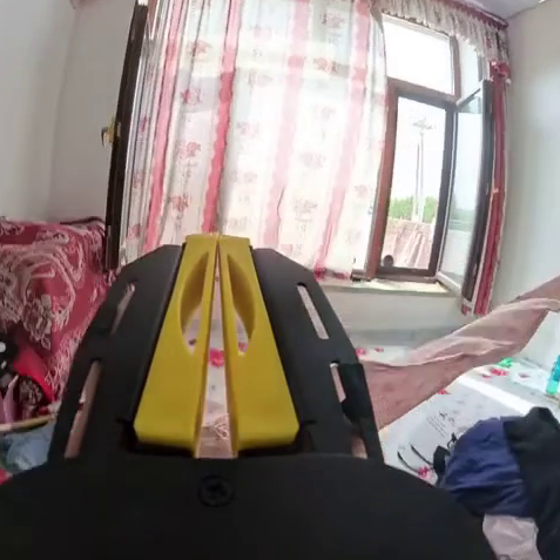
Camera-wise, the spot at (78, 154) or the spot at (66, 351), which is closer? Return JSON.
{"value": "spot at (66, 351)"}

The spot at (203, 176) or the spot at (432, 245), which one's closer? Return JSON.
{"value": "spot at (203, 176)"}

Give the 3D distance separating the spot at (203, 176) and the spot at (146, 58). (Unit: m) A rough figure will do. Return JSON.
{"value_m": 0.8}

what's the gap in depth from the spot at (130, 113) to the spot at (328, 181)
(Unit: m) A rough figure will do. Return JSON.
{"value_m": 0.7}

Give the depth of the spot at (146, 58) relative to the camera. (Unit: m) A rough figure will do. Return JSON.
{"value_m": 1.5}

how far is the spot at (130, 113) from the spot at (328, 181) in real life
(Unit: m) A rough figure will do. Return JSON.
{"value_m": 1.3}

Say how far the spot at (432, 245) is from the spot at (78, 154). (Unit: m) A rough figure will do. Return JSON.
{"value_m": 2.8}

